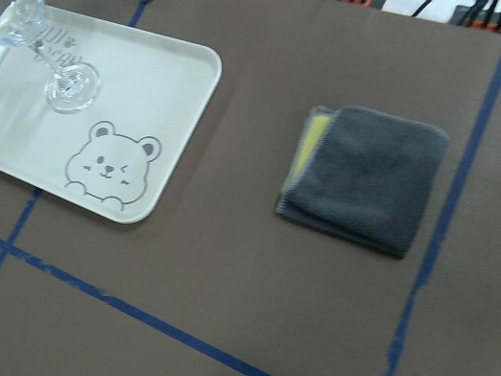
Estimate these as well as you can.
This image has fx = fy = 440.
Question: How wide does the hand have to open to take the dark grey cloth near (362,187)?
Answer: Somewhere near 109 millimeters.

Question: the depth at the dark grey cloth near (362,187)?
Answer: Close to 409 millimeters.

